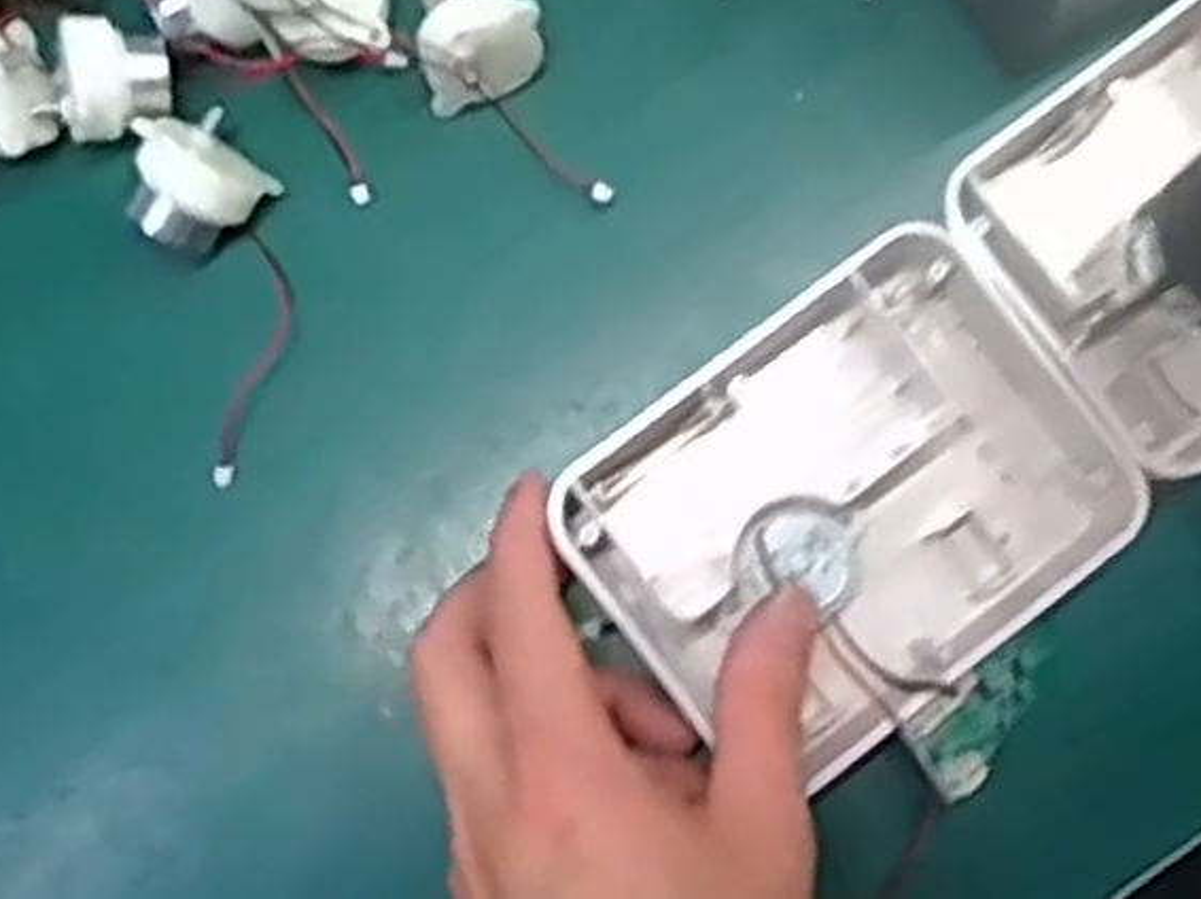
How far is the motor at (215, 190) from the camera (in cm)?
41.5
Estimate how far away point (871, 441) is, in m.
0.379
